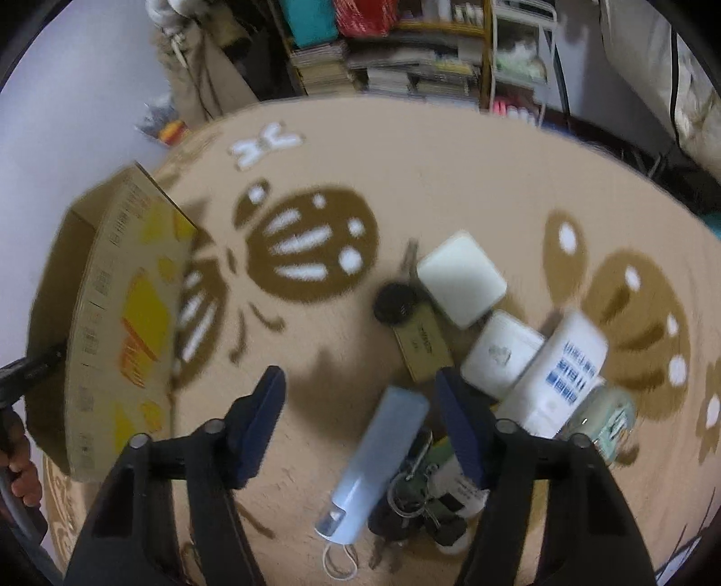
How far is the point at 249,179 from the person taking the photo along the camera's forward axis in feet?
0.895

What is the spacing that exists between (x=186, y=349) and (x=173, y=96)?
110.2 centimetres

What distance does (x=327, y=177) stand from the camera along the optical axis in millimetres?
250

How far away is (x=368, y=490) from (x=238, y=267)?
20.4cm

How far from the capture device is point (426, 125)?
10.52 inches

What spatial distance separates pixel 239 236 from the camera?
24.2cm

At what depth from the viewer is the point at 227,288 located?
0.225 meters

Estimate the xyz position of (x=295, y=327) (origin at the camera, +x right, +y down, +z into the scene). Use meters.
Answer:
(-0.046, 0.021, 0.201)

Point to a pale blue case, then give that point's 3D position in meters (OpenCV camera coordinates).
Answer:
[383,455], at (0.015, 0.091, 0.143)

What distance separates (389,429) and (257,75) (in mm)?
1231

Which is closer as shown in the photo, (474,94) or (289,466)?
(289,466)

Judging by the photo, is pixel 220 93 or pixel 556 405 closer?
pixel 556 405

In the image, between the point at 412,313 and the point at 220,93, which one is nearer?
the point at 412,313

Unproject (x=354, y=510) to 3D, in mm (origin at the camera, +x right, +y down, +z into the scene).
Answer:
(-2, 127, 132)

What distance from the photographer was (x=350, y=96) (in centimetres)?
32.4

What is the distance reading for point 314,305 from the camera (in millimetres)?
205

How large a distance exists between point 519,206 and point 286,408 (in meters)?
0.253

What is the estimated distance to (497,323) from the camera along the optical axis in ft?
0.538
